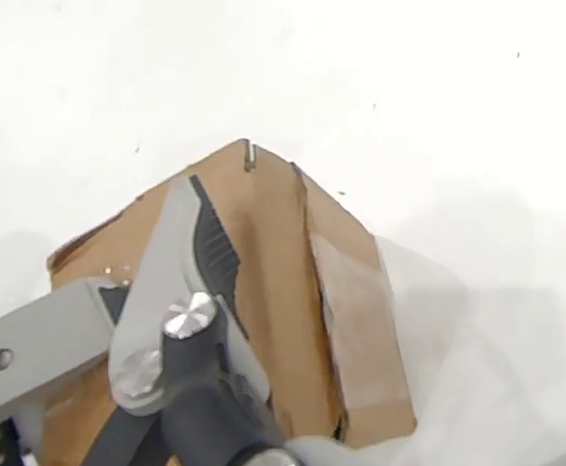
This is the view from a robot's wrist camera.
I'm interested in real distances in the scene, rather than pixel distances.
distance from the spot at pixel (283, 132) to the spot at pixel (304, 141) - 1.4 cm
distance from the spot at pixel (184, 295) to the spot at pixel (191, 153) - 19.6 cm
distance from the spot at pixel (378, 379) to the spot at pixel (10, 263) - 21.5 cm
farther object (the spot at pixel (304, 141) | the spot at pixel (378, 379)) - the spot at pixel (304, 141)
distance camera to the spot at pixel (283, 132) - 26.7 cm
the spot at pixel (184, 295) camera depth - 9.8 cm
